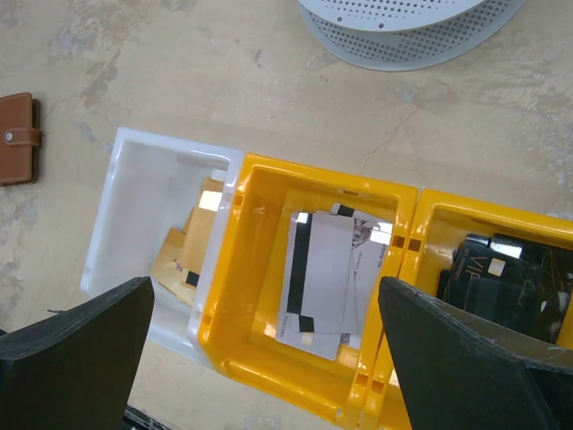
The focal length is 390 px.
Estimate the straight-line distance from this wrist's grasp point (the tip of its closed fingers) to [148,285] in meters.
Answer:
0.043

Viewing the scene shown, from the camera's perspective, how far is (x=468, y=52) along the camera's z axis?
311 mm

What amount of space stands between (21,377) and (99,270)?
0.918ft

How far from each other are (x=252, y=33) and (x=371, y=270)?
0.812ft

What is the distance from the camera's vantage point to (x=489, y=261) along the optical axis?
0.939 ft

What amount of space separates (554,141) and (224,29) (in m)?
0.303

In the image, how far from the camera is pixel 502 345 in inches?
3.19

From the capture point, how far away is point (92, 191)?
1.383 feet

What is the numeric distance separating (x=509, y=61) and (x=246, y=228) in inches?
9.29

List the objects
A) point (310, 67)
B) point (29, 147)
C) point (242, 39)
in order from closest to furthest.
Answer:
point (310, 67) → point (242, 39) → point (29, 147)

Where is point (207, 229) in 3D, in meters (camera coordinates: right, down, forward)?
(-0.075, 0.014, 0.363)

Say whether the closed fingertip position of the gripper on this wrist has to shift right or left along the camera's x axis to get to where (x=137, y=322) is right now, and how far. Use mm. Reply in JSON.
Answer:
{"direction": "left", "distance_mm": 41}

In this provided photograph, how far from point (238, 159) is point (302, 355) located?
6.85 inches

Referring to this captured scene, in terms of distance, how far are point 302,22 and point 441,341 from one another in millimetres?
334

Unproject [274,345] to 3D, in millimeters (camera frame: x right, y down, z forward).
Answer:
(-11, 114, 338)

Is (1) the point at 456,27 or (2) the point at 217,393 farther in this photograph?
(2) the point at 217,393

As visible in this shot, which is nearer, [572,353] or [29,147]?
[572,353]

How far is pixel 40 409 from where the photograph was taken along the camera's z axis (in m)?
0.073

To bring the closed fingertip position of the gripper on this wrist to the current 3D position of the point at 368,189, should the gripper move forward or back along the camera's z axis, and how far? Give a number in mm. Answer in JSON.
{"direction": "forward", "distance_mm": 104}

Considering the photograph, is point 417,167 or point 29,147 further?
point 29,147

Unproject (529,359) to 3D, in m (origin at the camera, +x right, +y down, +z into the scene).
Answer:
(0.044, 0.026, 0.071)

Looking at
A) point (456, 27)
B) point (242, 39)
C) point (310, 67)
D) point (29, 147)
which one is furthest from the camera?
point (29, 147)

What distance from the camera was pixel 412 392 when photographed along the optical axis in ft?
0.377

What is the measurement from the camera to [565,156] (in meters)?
0.285

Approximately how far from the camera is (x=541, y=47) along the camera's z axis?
295mm

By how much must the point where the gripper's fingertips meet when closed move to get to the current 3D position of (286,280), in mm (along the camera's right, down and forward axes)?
(9, 28, 186)

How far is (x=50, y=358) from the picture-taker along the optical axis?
76mm
